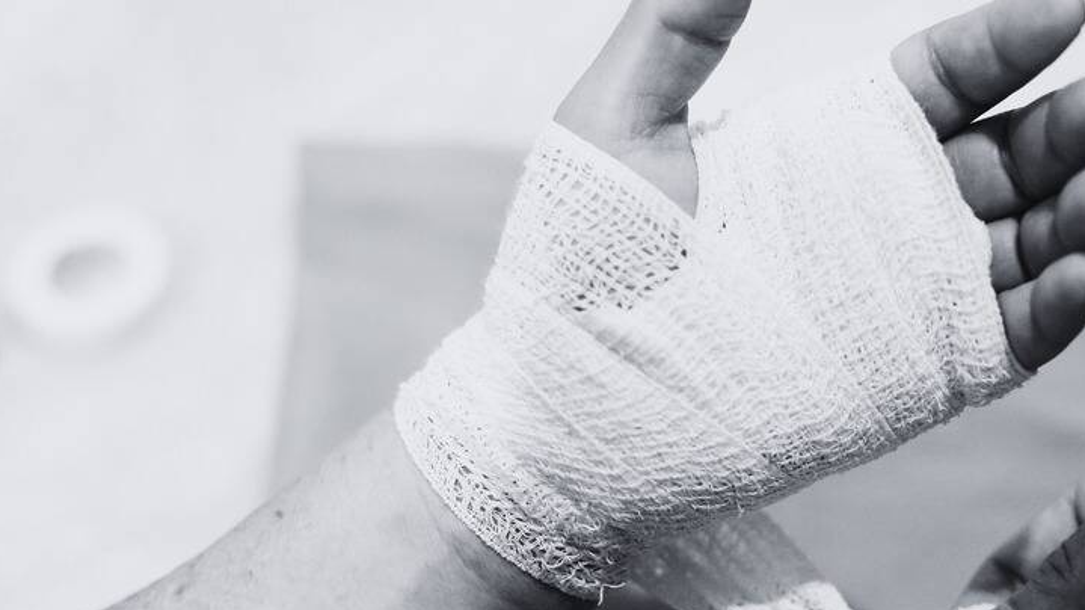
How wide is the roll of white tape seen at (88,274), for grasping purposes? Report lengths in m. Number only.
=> 0.042
